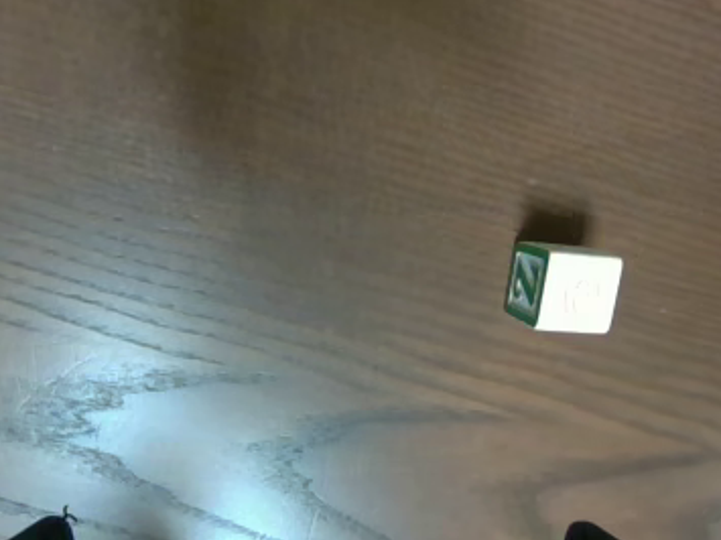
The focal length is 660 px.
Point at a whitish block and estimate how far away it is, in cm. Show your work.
Location: (563, 283)
Endpoints: (508, 280), (617, 298)
Span in the image = sqrt((617 - 508)^2 + (298 - 280)^2) = 110 px
Actual span ≈ 4.0 cm
Depth = focal length * actual span / span in the image = 660 * 4.0 / 110 = 24.0 cm
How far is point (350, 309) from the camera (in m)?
0.26
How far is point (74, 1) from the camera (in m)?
0.22
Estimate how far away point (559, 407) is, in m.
0.29
